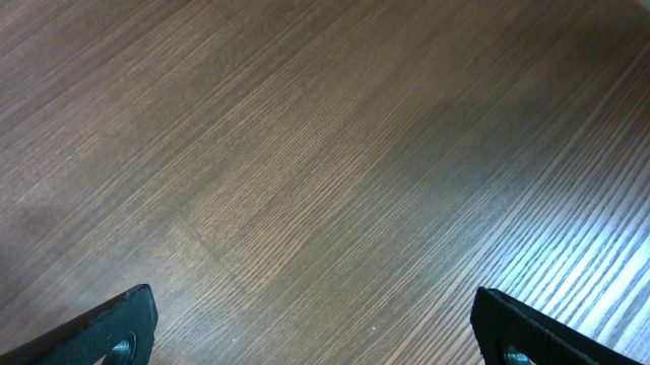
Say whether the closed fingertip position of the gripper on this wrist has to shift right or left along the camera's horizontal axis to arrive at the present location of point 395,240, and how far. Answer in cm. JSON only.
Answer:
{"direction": "right", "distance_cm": 6.7}

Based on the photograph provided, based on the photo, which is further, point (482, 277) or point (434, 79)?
point (434, 79)

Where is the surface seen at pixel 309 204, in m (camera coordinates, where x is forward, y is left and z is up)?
(0.304, 0.012, -0.021)

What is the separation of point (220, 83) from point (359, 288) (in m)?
0.235

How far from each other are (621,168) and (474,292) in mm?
191

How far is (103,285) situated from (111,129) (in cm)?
14.4

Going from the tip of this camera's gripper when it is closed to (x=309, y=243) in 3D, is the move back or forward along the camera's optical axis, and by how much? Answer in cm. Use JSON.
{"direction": "forward", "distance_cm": 20.2}

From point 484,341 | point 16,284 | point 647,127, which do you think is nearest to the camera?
point 484,341

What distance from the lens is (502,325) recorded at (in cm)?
8.1

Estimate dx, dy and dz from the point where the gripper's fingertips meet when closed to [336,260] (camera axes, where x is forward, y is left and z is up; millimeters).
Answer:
(200, -13, -36)

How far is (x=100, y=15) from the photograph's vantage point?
0.335 metres

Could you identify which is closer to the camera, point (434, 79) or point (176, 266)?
point (176, 266)

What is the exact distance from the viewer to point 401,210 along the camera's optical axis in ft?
0.999

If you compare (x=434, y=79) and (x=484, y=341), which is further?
(x=434, y=79)

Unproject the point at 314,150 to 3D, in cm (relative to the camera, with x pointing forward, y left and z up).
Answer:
(31.3, 0.7, 2.9)

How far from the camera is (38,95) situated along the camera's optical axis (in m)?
0.317

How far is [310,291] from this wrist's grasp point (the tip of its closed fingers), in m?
0.205

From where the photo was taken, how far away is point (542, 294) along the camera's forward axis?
29.3cm

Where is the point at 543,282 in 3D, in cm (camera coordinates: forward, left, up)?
(29.5, -20.1, -9.2)

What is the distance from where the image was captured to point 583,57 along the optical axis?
338mm

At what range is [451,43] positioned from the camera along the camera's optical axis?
33.8cm

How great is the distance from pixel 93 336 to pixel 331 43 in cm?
32.3

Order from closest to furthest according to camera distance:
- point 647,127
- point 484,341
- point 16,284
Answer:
point 484,341 → point 16,284 → point 647,127

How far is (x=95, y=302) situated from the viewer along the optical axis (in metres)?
0.283

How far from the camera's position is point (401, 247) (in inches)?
11.74

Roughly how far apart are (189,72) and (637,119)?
449 millimetres

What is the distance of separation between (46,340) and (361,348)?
0.262m
